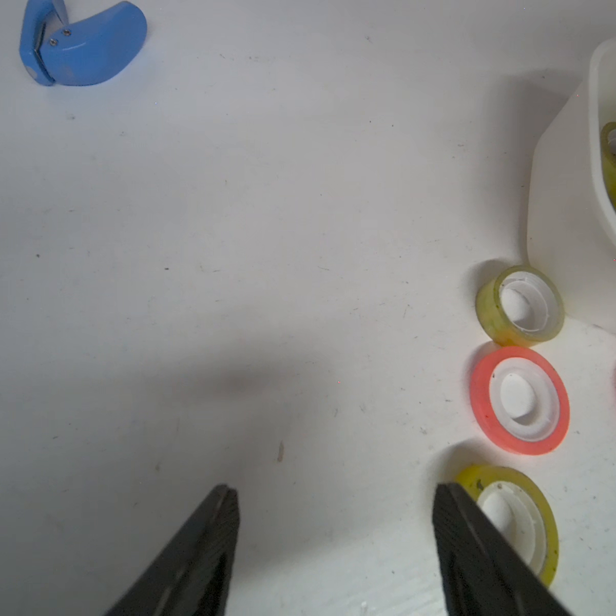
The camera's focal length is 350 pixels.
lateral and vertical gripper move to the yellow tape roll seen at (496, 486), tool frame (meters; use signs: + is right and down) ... 0.07, 0.05
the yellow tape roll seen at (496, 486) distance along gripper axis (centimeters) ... 4
